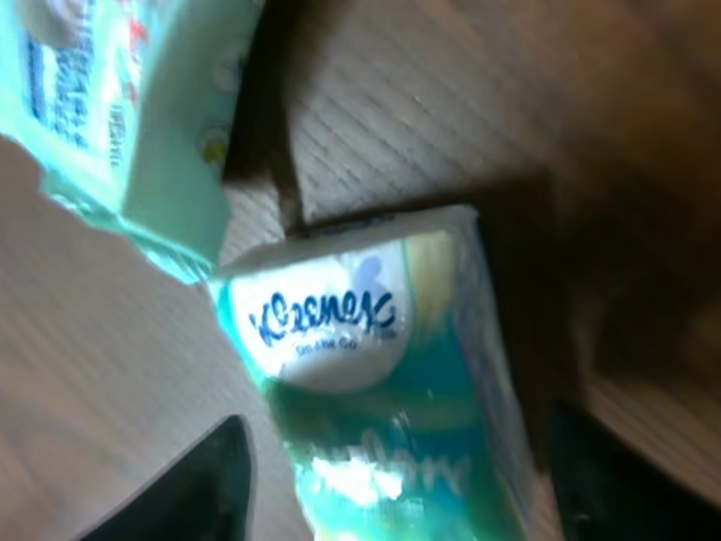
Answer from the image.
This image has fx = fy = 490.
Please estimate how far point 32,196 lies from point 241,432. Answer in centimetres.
11.5
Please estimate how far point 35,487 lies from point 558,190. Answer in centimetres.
24.7
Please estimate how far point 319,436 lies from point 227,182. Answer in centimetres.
6.8
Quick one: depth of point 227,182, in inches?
4.8
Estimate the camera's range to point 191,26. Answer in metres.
0.083
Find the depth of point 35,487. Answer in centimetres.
21.9
